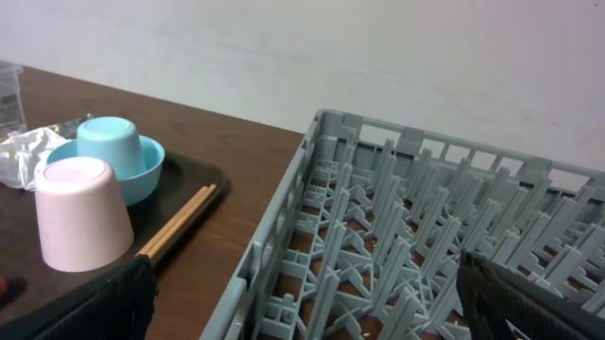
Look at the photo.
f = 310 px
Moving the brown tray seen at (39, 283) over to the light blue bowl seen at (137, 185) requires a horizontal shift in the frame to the right.
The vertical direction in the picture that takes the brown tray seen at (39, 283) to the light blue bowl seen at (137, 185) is up.
